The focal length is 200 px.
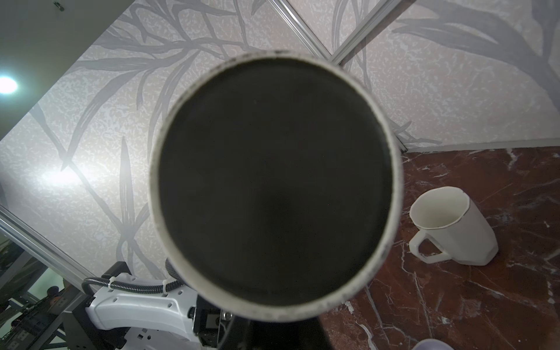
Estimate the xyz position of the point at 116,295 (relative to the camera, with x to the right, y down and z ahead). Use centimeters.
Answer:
(-23.6, 16.8, 29.7)

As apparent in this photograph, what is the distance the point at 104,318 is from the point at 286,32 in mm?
807

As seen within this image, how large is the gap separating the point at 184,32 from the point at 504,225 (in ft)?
2.915

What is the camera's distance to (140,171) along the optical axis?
63.5 cm

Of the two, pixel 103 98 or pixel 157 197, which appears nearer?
pixel 157 197

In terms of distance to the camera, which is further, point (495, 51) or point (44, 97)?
point (44, 97)

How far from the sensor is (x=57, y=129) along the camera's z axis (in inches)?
23.35

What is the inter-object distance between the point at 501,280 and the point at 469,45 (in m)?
0.393

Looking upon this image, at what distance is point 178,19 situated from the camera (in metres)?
0.616

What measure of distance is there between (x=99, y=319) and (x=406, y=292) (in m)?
0.522

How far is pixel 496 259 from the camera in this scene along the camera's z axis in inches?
12.37

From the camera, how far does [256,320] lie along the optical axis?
2.54 inches

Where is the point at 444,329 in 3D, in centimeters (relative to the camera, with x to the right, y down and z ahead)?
(26.6, 22.1, 30.5)

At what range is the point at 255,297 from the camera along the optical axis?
0.064 meters

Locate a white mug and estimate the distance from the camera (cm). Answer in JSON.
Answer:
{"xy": [454, 227], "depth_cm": 29.1}

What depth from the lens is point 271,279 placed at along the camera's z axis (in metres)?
0.068

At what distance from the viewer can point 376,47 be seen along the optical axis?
1.719 ft

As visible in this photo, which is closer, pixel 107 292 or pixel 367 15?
pixel 107 292
